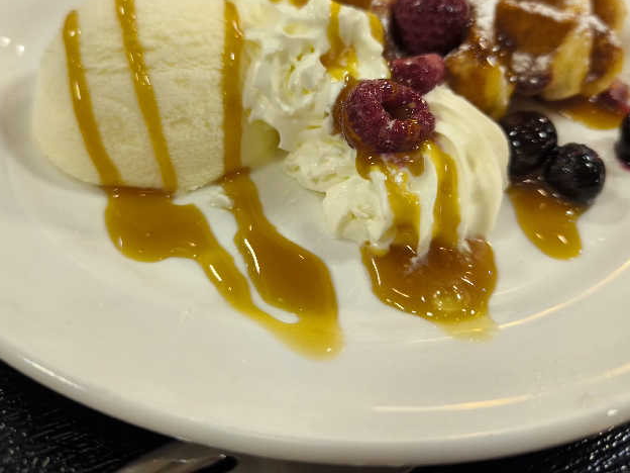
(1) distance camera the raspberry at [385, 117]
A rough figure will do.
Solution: Around 0.17 meters.
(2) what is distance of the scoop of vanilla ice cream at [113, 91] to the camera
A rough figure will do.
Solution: Around 0.18 meters.
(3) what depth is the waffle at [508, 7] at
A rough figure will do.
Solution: Around 0.21 meters.
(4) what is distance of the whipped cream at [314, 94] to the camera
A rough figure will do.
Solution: Around 0.19 meters.
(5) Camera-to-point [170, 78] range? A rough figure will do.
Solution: Around 0.18 meters.
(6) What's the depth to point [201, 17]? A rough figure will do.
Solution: Around 0.19 meters.
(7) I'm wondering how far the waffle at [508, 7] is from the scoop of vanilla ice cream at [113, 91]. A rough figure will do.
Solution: Around 0.10 meters.
